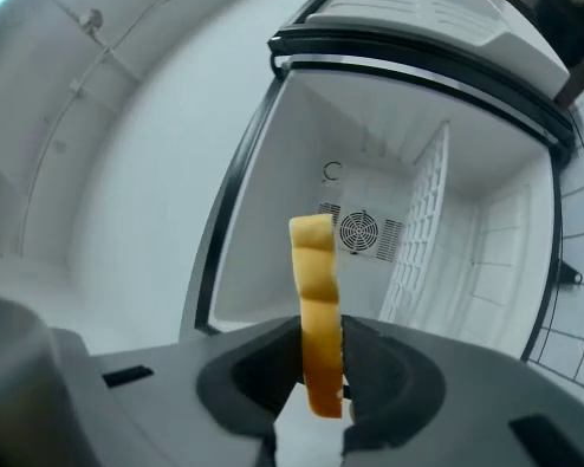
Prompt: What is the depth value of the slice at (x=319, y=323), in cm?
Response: 9.6 centimeters

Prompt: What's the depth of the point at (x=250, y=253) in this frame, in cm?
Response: 26.0 centimeters

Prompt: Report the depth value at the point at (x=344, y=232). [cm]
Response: 37.4 centimeters

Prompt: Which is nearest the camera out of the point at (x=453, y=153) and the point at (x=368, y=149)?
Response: The point at (x=453, y=153)

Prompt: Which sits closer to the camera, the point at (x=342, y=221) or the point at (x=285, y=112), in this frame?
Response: The point at (x=285, y=112)

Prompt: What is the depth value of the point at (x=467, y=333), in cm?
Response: 20.6 centimeters

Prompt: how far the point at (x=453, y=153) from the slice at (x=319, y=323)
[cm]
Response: 33.3 centimeters

